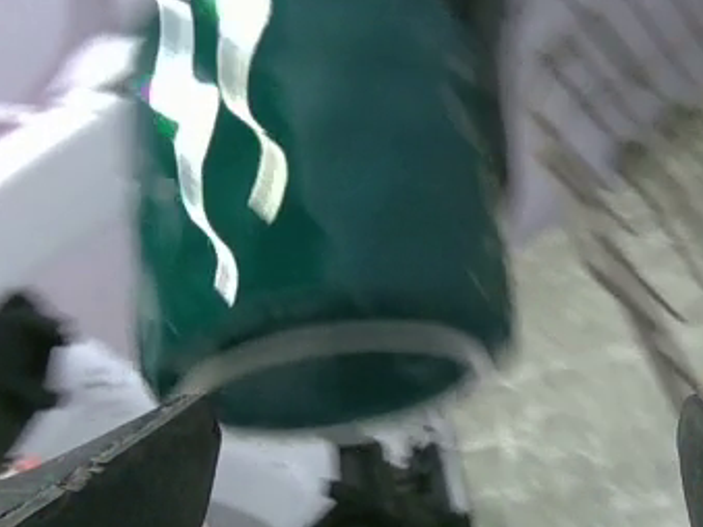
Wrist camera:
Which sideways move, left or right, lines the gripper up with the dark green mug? left
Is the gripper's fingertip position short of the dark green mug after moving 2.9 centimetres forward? nope
